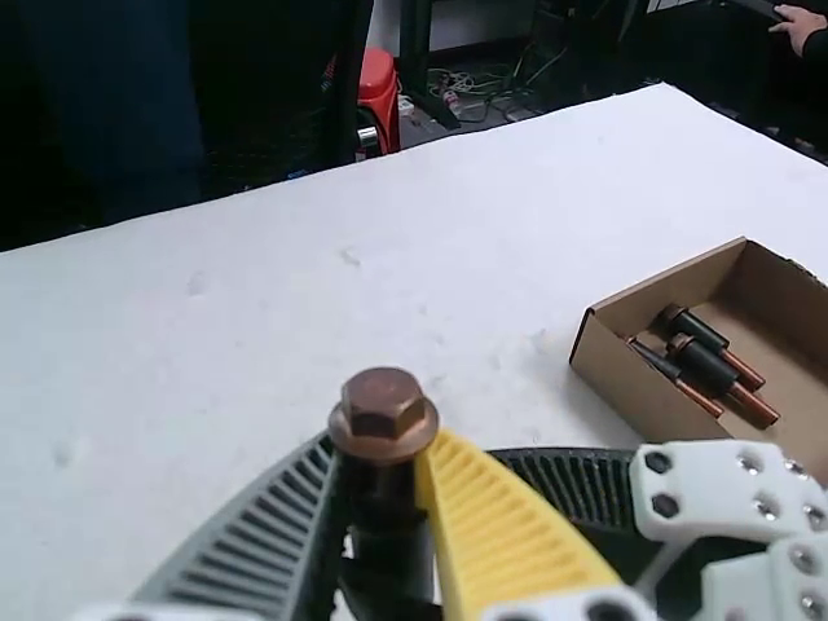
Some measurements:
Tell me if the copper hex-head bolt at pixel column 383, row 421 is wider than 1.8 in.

No.

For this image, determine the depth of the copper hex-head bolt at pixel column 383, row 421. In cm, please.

11.0

